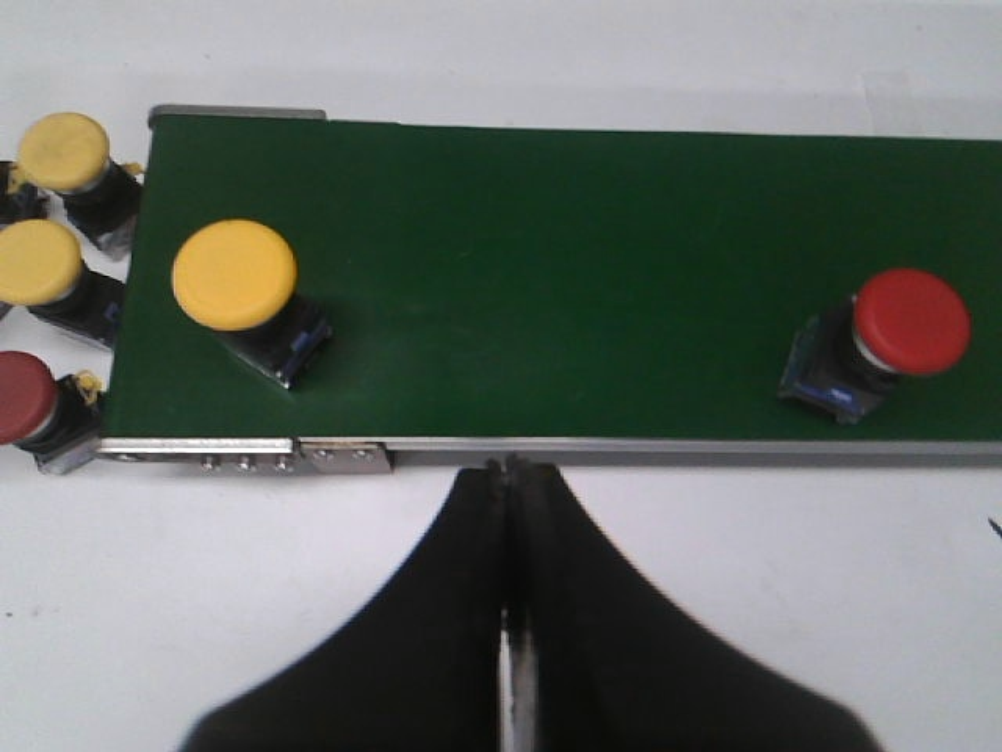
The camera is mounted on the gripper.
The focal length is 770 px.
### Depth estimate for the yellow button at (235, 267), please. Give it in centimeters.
26.4

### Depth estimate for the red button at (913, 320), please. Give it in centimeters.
26.5

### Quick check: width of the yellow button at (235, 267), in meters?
0.041

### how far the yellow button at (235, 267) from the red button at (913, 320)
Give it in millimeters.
233

